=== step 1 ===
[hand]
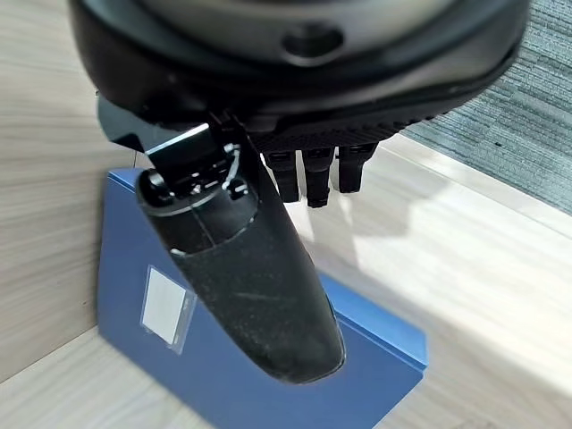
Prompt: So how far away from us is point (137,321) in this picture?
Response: Roughly 298 mm

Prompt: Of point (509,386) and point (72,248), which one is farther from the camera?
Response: Point (72,248)

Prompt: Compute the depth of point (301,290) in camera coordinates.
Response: Roughly 70 mm

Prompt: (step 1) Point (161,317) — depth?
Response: Roughly 279 mm

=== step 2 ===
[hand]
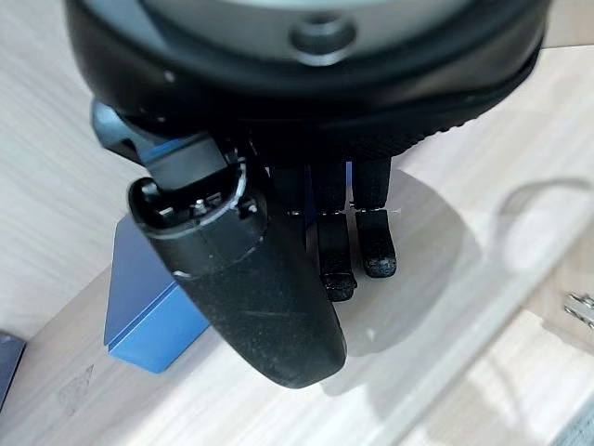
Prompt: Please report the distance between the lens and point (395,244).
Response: Roughly 140 mm

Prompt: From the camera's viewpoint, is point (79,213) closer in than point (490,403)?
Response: No

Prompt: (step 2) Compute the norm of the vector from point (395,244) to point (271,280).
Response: Roughly 95 mm

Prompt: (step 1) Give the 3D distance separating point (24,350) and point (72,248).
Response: Roughly 127 mm

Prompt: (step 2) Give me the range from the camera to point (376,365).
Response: Roughly 108 mm

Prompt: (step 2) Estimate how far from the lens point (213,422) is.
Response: Roughly 135 mm

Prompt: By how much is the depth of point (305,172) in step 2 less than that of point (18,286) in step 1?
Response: 100 mm

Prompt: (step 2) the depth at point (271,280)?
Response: Roughly 63 mm

